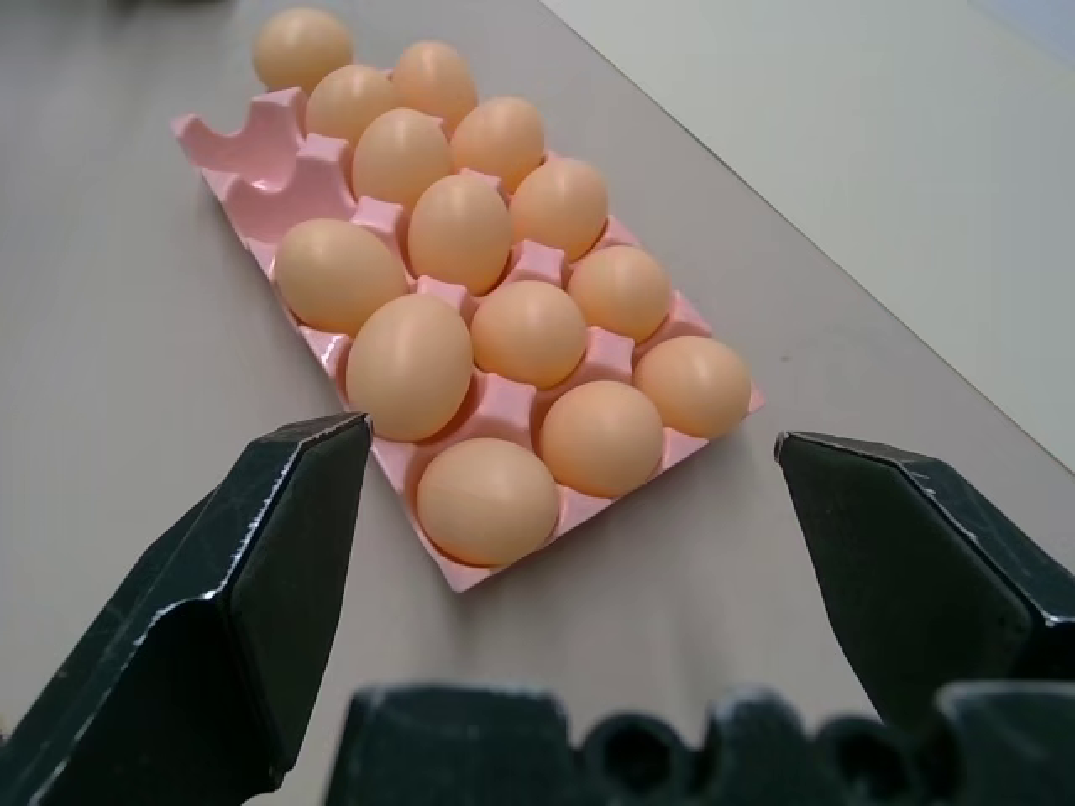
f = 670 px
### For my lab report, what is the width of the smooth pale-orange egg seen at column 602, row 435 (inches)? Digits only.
1.5

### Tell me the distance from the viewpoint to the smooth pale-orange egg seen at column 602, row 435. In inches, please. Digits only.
8.2

